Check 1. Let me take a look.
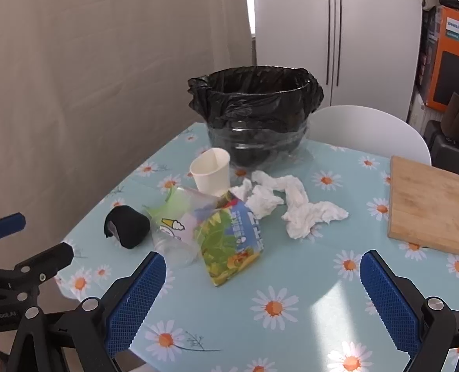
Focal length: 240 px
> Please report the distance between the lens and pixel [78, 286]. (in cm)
34.8 cm
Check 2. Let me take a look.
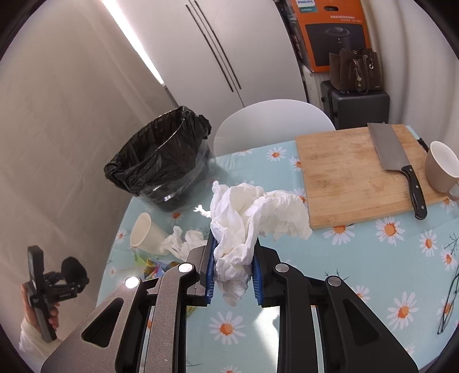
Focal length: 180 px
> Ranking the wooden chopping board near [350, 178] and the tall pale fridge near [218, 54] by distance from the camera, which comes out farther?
The tall pale fridge
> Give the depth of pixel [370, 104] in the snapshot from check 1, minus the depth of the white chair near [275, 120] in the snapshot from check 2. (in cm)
70.4 cm
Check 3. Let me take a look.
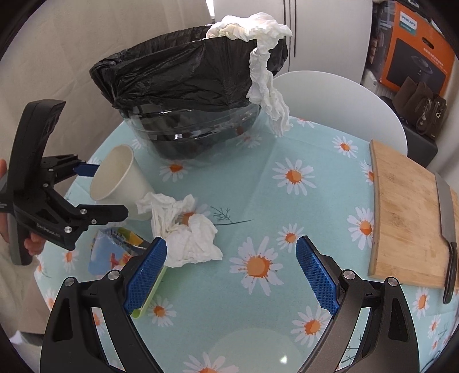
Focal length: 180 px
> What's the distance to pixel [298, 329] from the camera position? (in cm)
14.0 cm
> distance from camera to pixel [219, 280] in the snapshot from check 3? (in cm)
18.3 cm
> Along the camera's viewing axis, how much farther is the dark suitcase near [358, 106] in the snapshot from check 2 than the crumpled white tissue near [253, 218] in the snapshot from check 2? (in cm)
53.1 cm
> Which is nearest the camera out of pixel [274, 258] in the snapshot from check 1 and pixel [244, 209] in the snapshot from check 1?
Pixel [244, 209] in the snapshot from check 1
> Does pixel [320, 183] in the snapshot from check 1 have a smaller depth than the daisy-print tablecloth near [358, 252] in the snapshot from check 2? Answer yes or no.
No
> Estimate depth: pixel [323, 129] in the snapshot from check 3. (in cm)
29.1 cm
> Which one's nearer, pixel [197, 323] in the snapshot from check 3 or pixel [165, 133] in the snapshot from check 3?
Pixel [197, 323] in the snapshot from check 3
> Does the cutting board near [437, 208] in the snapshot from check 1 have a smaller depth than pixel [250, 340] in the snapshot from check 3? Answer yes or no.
No
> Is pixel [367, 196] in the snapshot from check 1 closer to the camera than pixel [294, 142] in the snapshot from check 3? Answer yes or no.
No
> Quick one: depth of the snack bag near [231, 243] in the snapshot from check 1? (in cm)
30.8 cm
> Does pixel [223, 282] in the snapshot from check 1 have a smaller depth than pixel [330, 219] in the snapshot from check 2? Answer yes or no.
No
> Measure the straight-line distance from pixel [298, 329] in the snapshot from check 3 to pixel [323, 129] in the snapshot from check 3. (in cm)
32.9 cm
